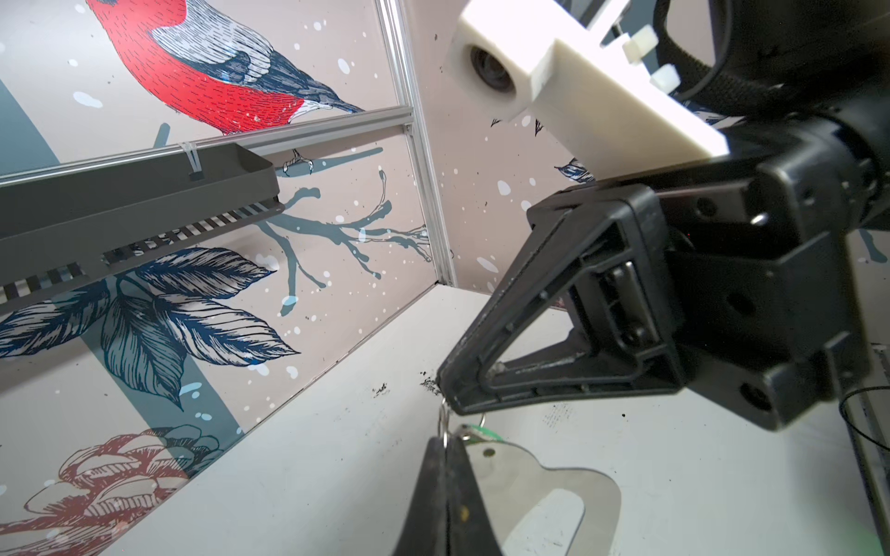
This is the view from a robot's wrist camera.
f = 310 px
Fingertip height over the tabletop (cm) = 30.1
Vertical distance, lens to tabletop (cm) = 38.5
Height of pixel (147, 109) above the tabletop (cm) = 47.3
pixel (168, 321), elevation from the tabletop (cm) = 20.8
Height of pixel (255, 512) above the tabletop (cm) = 0.0
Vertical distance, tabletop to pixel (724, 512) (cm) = 0.0
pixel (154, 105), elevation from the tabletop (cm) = 47.6
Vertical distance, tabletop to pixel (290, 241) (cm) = 24.3
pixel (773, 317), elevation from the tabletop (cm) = 32.7
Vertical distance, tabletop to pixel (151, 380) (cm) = 14.3
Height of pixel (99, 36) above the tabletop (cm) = 55.3
